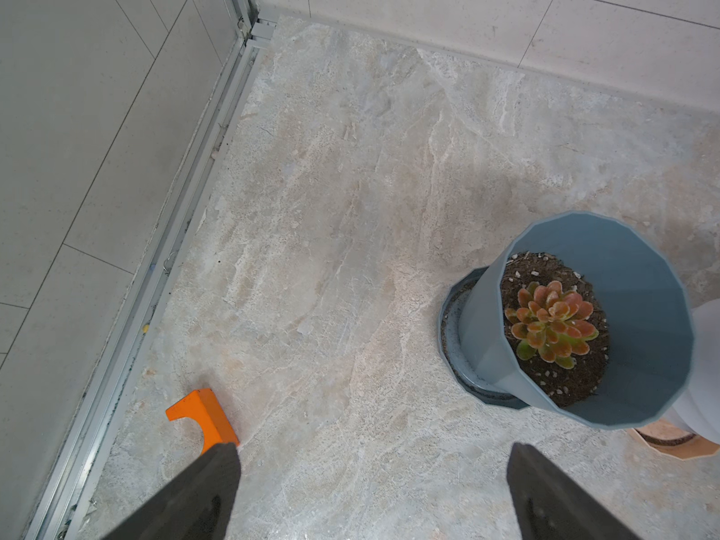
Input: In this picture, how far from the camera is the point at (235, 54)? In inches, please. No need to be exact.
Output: 18
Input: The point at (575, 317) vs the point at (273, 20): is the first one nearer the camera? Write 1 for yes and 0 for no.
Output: 1
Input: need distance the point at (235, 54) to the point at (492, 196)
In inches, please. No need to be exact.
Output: 16
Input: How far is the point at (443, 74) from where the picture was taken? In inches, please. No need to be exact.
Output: 16
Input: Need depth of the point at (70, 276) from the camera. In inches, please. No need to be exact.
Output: 12
